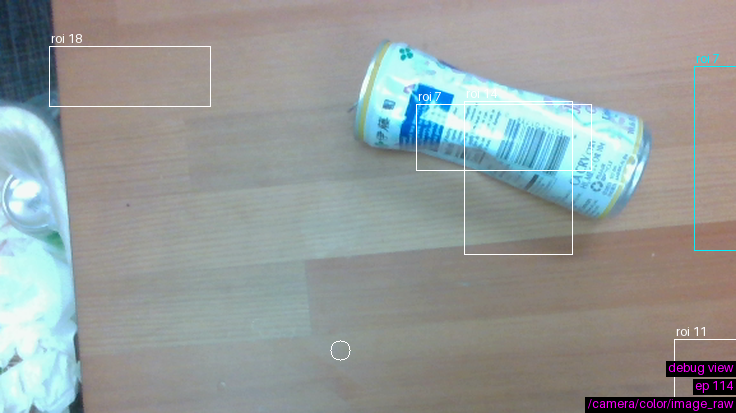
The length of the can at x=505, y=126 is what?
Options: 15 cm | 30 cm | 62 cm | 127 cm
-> 15 cm
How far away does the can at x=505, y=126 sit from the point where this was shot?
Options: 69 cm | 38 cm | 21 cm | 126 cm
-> 38 cm
